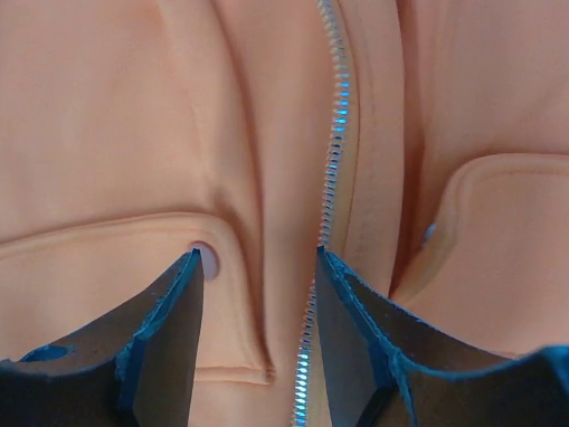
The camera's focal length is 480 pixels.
Question: Which one's nearer, the spot at (566, 176) or the spot at (67, 224)?
Answer: The spot at (566, 176).

Question: Which one's nearer, the spot at (85, 311) or the spot at (353, 343)?
Answer: The spot at (353, 343).

Question: Which one's nearer, the spot at (487, 235) or the spot at (206, 315)?
Answer: The spot at (487, 235).

Question: Is the spot at (443, 12) more than 200mm from where the picture was taken?
Answer: No.

